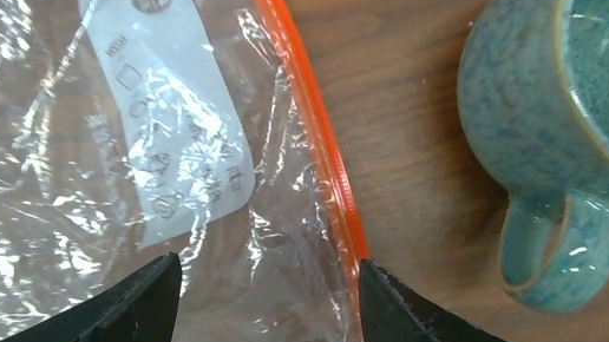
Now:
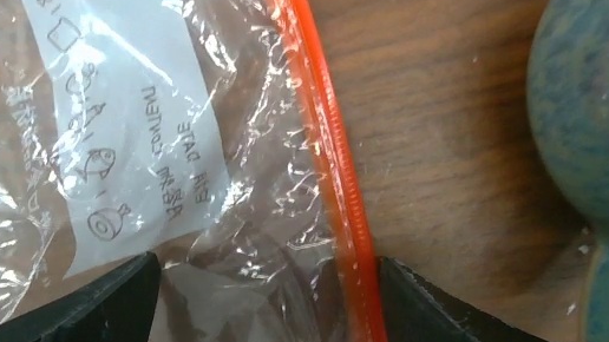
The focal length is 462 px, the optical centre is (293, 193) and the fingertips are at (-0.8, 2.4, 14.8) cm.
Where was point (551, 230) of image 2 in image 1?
[487, 199]
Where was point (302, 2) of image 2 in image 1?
[299, 45]
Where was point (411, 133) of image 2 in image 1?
[382, 135]
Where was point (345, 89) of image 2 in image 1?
[333, 106]
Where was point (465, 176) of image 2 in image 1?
[423, 163]
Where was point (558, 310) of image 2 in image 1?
[494, 255]
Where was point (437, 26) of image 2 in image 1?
[396, 59]
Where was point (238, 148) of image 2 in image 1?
[259, 149]
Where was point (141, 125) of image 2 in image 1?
[186, 135]
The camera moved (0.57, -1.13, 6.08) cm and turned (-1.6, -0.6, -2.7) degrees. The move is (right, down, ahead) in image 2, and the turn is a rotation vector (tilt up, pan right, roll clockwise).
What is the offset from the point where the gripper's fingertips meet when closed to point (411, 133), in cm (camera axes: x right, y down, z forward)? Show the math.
Same point in image 1: (382, 135)
Lens distortion: small
Corrected for the turn = (382, 135) rotated by (1.6, 0.6, 2.7) degrees = (390, 126)
Disparity in x = 390 - 411 = -21 px
Pixels from centre = 390 - 293 = 97 px
Depth = (focal length * move right - pixels from centre * move ahead) / disparity = (462 * 0.57 - 97 * 6.08) / (-21) = (263.34 - 589.76) / (-21) = -326.42 / (-21) = 15.5 cm
Right of the camera = (x - centre x) * depth / focal length = (411 - 293) * 15.5 / 462 = 4.0 cm
Down from the camera = (y - centre y) * depth / focal length = (133 - 193) * 15.5 / 462 = -2.0 cm
Offset = (right, down, depth) - fingertips = (4.0, -2.0, 15.5) - (-0.8, 2.4, 14.8) = (4.8, -4.4, 0.7) cm
Is that point where the fingertips would close? no
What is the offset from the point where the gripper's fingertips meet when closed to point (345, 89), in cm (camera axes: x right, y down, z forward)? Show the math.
Same point in image 1: (333, 106)
Lens distortion: small
Corrected for the turn = (333, 106) rotated by (1.6, 0.6, 2.7) degrees = (343, 95)
Disparity in y = 95 - 89 = 6 px, too small to triangulate
Depth ~ 15.2 cm
Right of the camera = (x - centre x) * depth / focal length = (345 - 293) * 15.2 / 462 = 1.7 cm
Down from the camera = (y - centre y) * depth / focal length = (89 - 193) * 15.2 / 462 = -3.4 cm
Offset = (right, down, depth) - fingertips = (1.7, -3.4, 15.2) - (-0.8, 2.4, 14.8) = (2.5, -5.8, 0.4) cm
Is that point where the fingertips would close? no
